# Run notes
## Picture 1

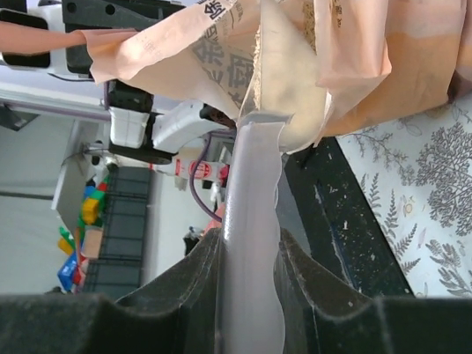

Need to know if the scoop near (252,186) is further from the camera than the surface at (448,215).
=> no
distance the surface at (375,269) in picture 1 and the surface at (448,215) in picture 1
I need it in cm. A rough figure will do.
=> 10 cm
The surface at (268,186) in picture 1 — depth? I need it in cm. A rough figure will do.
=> 14 cm
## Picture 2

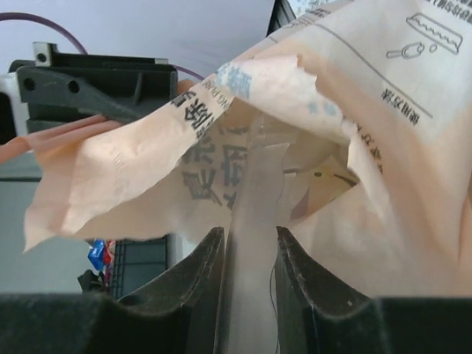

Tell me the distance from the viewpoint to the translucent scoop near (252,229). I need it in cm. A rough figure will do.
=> 14 cm
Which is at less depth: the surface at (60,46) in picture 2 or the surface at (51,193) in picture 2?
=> the surface at (51,193) in picture 2
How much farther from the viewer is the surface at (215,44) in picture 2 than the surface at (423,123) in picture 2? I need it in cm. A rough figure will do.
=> 58 cm
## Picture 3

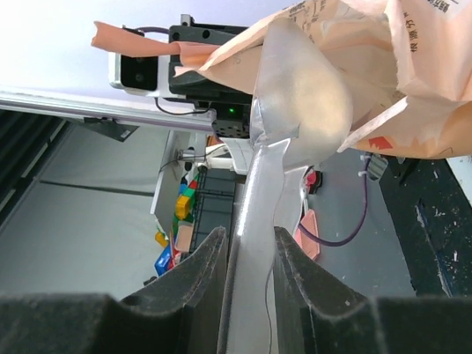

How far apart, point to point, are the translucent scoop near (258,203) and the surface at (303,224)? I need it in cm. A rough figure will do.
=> 78 cm
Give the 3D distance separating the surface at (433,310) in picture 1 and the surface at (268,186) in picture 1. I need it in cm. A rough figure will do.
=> 11 cm
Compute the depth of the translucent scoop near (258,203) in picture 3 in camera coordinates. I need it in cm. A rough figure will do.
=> 15 cm
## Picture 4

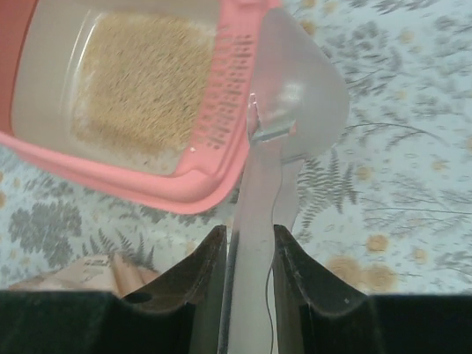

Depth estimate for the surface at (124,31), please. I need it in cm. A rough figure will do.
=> 53 cm
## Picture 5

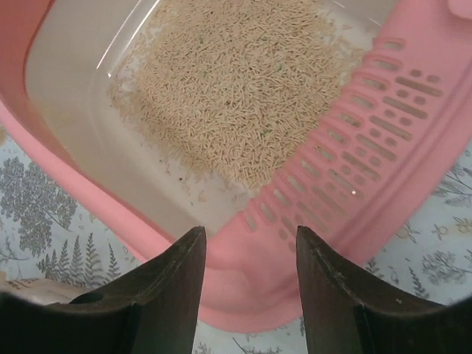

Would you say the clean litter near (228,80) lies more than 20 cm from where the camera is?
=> yes
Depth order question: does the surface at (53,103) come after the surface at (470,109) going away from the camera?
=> yes
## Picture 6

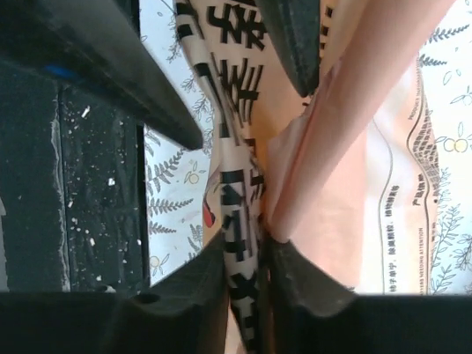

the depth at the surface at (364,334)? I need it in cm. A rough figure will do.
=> 3 cm
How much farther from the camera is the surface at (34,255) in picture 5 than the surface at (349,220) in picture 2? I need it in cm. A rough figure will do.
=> 29 cm
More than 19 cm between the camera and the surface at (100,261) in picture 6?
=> yes
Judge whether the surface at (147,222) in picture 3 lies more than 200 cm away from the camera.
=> yes
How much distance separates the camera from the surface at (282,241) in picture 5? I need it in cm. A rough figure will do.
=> 19 cm
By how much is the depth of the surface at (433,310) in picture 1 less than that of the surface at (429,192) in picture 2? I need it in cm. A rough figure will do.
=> 8 cm
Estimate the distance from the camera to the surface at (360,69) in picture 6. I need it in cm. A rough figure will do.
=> 8 cm
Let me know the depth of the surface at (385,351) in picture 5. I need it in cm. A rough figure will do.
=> 5 cm
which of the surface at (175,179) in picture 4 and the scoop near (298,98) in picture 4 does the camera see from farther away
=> the surface at (175,179) in picture 4
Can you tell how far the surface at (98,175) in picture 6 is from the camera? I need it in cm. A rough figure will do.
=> 28 cm
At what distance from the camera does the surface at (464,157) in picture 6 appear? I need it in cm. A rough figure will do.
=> 24 cm
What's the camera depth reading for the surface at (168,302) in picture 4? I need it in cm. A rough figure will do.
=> 7 cm
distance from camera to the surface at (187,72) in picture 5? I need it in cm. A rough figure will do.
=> 36 cm
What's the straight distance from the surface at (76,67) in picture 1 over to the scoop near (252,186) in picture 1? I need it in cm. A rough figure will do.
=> 23 cm
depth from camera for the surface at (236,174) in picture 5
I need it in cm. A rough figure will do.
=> 32 cm
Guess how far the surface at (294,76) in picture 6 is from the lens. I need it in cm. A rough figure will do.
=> 9 cm
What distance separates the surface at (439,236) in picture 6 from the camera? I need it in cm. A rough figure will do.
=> 24 cm
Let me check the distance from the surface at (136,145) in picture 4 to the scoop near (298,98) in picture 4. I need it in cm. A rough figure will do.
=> 37 cm
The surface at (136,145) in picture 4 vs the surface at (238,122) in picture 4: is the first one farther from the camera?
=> yes
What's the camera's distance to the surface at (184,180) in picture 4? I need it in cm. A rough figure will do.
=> 36 cm
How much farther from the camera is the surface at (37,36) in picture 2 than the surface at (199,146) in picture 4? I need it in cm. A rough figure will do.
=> 27 cm
